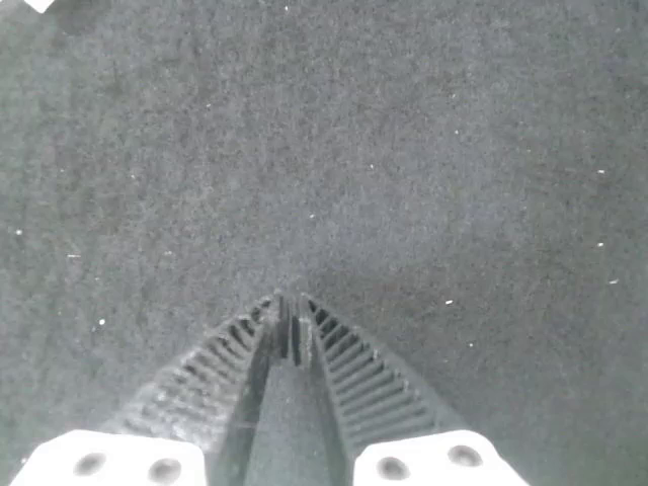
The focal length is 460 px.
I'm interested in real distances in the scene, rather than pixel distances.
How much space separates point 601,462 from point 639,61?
11.9 cm

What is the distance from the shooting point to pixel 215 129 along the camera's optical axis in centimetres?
13.8

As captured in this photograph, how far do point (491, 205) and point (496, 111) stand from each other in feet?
0.10

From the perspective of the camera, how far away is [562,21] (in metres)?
0.14

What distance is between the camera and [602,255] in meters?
0.13

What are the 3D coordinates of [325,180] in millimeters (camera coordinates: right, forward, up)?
(2, 135, 17)

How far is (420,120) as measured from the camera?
0.14 meters

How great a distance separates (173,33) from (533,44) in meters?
0.11

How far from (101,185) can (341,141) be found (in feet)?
0.24

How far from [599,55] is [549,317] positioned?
8.1cm

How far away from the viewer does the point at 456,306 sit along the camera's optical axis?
0.13 meters

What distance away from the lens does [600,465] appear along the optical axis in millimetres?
129

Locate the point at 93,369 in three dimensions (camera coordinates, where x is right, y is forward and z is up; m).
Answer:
(-0.066, 0.136, -0.038)

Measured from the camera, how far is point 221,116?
0.14m

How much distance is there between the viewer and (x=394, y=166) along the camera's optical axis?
0.14 m

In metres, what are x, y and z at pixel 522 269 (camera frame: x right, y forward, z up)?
(0.059, 0.133, -0.009)

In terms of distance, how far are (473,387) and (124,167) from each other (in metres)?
0.12

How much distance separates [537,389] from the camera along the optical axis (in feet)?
0.43
